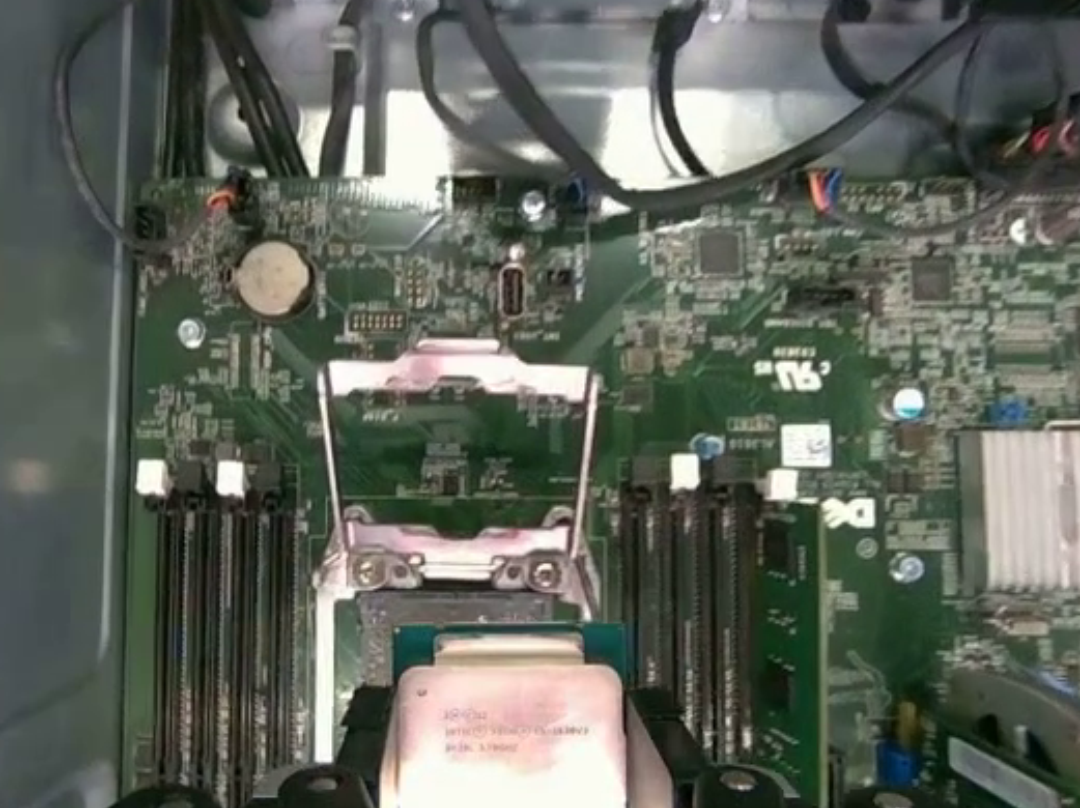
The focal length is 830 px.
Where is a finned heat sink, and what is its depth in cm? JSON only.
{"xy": [1049, 504], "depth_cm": 21.0}
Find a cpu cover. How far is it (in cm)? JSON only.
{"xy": [461, 363], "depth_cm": 22.5}
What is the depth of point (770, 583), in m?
0.206
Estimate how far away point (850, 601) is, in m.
0.219
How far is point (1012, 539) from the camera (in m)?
0.209
